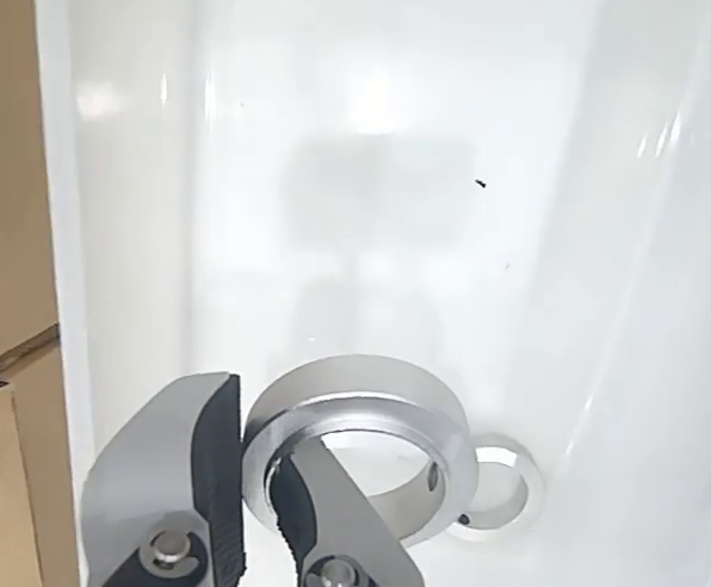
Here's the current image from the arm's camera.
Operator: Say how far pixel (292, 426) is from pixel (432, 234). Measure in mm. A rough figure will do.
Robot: 137 mm
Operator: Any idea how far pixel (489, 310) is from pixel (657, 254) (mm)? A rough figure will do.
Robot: 63 mm
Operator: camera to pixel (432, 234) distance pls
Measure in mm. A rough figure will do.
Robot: 242 mm
